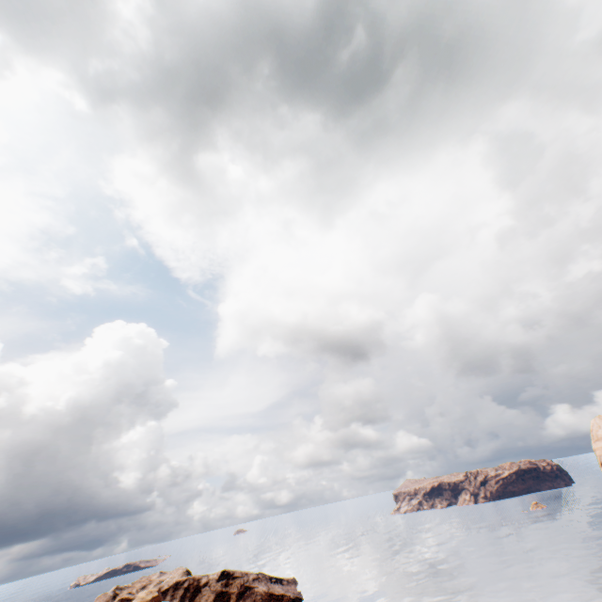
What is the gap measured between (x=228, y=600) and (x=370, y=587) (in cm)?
3617

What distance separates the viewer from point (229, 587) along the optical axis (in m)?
78.4

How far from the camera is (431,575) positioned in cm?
7594

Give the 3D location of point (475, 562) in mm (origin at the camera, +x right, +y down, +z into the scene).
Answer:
(45433, 67966, 78375)

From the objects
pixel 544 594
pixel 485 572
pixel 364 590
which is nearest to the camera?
pixel 544 594

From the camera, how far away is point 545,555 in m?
72.8

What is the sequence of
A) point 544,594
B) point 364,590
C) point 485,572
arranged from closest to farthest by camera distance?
point 544,594 < point 485,572 < point 364,590

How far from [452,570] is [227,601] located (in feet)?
189

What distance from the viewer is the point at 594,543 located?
73938 millimetres

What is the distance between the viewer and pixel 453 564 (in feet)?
261

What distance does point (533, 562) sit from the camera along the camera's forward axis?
2771 inches

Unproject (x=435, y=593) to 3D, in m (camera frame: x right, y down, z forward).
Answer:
(29.06, 63.31, 65.25)

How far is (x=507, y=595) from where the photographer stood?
188 ft

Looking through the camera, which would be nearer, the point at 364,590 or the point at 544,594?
the point at 544,594

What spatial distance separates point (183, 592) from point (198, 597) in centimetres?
430

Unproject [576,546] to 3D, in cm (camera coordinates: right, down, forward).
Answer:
(6764, 6047, 7400)

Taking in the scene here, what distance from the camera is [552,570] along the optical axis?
6397 cm

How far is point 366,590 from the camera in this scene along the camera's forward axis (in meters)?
75.2

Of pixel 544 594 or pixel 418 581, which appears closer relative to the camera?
pixel 544 594

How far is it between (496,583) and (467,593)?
7.09 m

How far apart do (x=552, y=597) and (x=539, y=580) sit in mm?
9037

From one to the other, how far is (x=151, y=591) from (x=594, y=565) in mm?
99420

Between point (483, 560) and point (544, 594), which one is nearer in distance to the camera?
point (544, 594)
